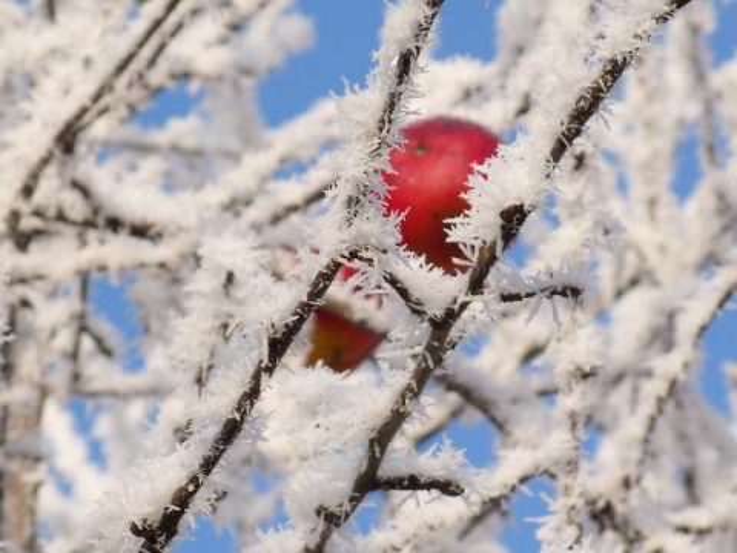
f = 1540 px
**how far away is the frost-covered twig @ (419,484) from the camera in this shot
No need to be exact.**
21 in

